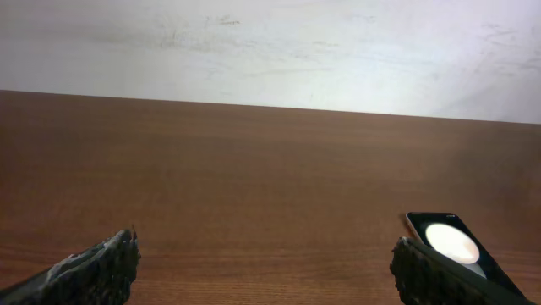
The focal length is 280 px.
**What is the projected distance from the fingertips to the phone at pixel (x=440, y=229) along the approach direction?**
Something like 19.0 centimeters.

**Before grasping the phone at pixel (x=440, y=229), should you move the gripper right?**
Yes

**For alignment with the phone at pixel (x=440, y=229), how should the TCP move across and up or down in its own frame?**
Shift 20.9 centimeters to the right and 15.9 centimeters down.

